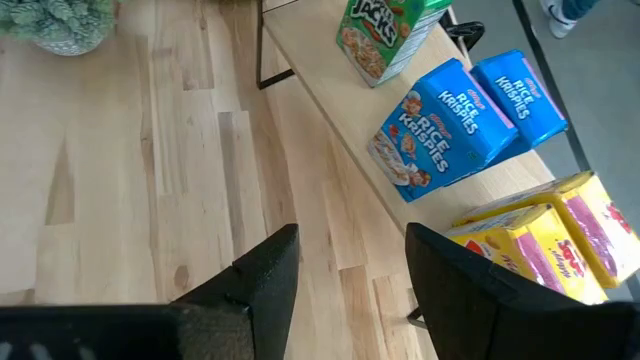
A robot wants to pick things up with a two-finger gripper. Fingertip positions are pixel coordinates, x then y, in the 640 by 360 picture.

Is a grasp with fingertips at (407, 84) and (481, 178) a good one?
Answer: Yes

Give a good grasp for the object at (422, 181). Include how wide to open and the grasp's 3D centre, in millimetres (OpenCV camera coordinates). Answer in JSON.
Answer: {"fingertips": [[401, 88], [487, 168]], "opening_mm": 88, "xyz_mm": [89, -40, 245]}

